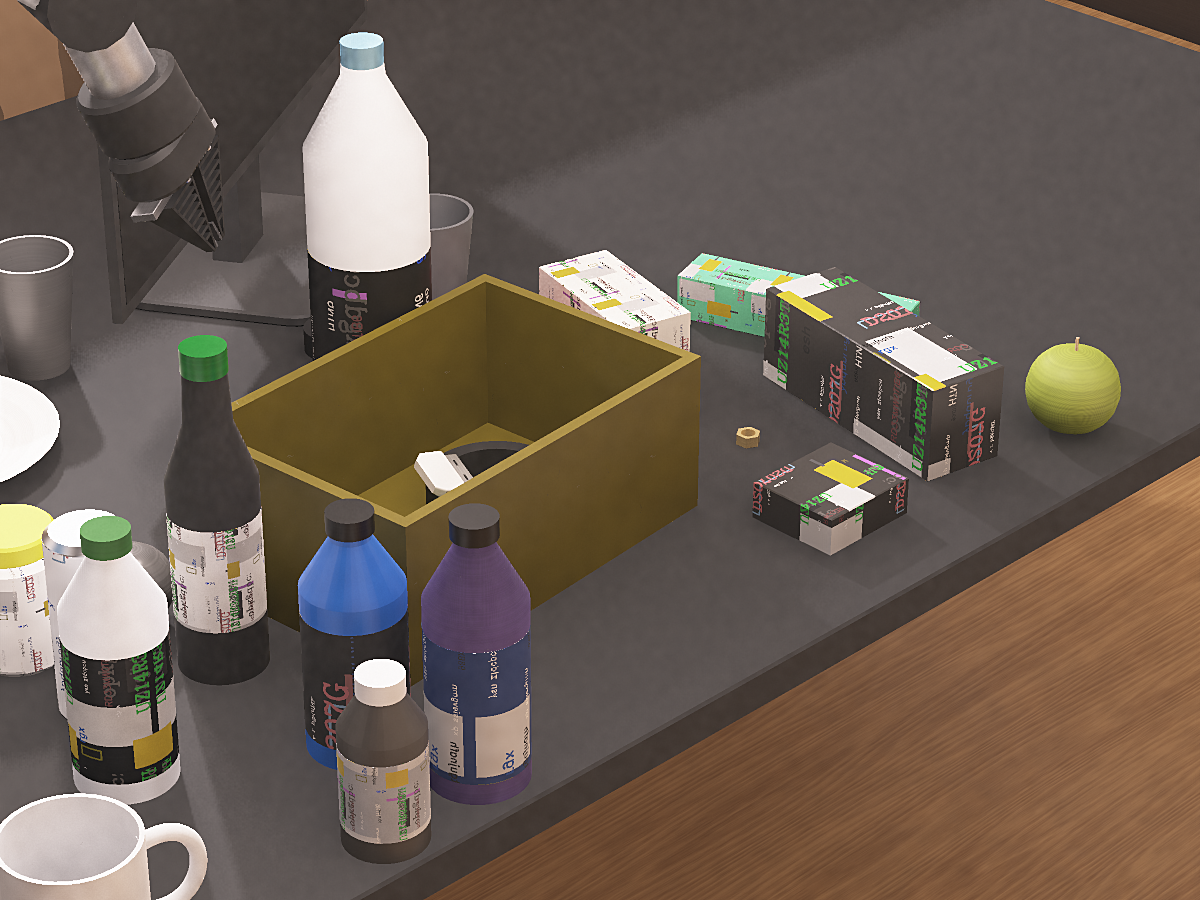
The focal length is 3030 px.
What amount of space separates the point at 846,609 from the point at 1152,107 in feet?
3.03

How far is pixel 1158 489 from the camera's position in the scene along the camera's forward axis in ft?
11.75

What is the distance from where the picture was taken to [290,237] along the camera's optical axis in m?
2.51

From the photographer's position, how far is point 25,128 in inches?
107.56

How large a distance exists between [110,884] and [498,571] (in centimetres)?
29.8

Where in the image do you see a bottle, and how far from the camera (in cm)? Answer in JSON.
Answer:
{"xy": [477, 665], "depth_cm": 179.2}

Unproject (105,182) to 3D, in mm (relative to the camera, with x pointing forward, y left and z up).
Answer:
(2135, 348, 188)

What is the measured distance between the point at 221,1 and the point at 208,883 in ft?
2.66

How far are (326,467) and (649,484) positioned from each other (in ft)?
0.75

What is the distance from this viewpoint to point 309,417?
209.0 centimetres

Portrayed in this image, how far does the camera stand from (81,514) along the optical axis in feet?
6.17

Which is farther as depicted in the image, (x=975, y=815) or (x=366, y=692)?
(x=975, y=815)

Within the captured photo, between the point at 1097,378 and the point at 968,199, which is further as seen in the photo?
the point at 968,199

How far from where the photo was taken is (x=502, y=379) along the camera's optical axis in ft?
7.30

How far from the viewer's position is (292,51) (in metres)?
2.51

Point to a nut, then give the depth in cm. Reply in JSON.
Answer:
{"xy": [748, 437], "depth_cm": 222.4}

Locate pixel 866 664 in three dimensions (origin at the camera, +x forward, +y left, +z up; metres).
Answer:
(3.256, -0.286, -0.230)

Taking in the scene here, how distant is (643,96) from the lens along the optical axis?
110.29 inches

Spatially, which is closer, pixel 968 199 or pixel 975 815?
pixel 968 199
